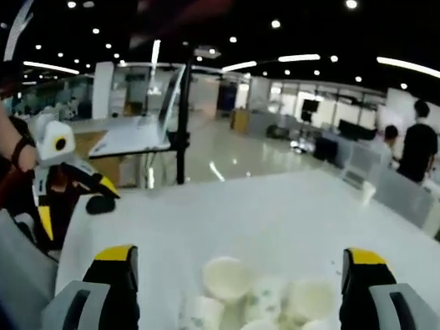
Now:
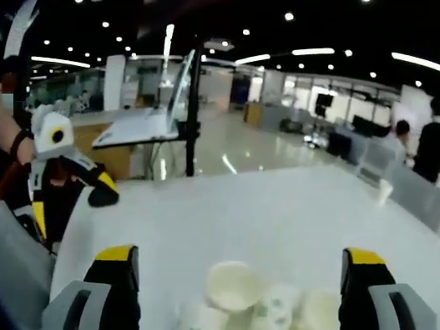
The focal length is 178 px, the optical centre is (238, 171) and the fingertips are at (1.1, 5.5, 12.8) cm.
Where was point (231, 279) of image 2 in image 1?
[226, 273]
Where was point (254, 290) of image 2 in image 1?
[246, 282]
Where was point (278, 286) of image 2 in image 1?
[268, 279]
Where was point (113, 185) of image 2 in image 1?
[115, 189]
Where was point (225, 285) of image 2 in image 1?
[221, 278]
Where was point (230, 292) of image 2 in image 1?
[225, 284]
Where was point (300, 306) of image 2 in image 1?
[287, 295]
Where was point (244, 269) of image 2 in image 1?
[236, 264]
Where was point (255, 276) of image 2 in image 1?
[246, 271]
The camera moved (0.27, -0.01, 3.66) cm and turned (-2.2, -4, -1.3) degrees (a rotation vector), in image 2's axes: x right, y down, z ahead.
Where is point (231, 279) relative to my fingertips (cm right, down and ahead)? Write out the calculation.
In image 1: (226, 273)
Lens distortion: too large to triangulate
Depth by eye ~ 19.6 cm
Right of the camera ~ -0.9 cm
Down from the camera ~ 13.8 cm
Offset = (right, down, depth) - fingertips = (-0.9, 13.8, 19.6) - (1.1, 5.5, 12.8) = (-2.0, 8.3, 6.8) cm
Is that point where the fingertips would close? no
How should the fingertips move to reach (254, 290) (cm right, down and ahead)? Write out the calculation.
In image 1: (246, 282)
Lens distortion: too large to triangulate
Depth by eye ~ 18.4 cm
Right of the camera ~ 1.9 cm
Down from the camera ~ 14.7 cm
Offset = (right, down, depth) - fingertips = (1.9, 14.7, 18.4) - (1.1, 5.5, 12.8) = (0.8, 9.2, 5.6) cm
Is that point where the fingertips would close? no
